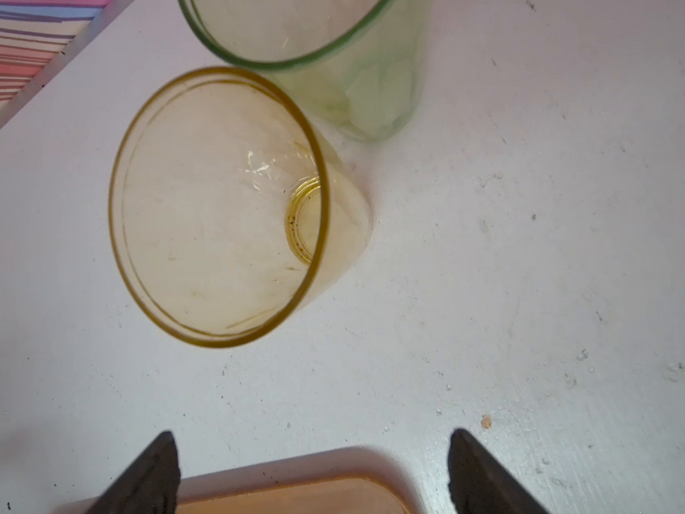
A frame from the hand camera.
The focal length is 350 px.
(1) Which of the point at column 360, row 366 or the point at column 35, row 154 is the shorter distance from the camera?
Solution: The point at column 360, row 366 is nearer the lens.
(2) is the point at column 99, row 262 nearer to camera compared to the point at column 471, row 418
Reply YES or NO.
Solution: NO
(3) Please report the distance between the lens and the point at column 413, row 163.
Solution: I'd say 8.9 inches.
(4) Which lies at the greater depth: the point at column 71, row 137 or the point at column 586, row 364?
Solution: I think the point at column 71, row 137.
(5) What distance separates the point at column 413, row 163 from the point at column 586, row 364?
Solution: 5.6 inches
(6) what's the real distance the point at column 99, row 262 to the point at column 471, row 418
Solution: About 12.6 inches, straight-line.
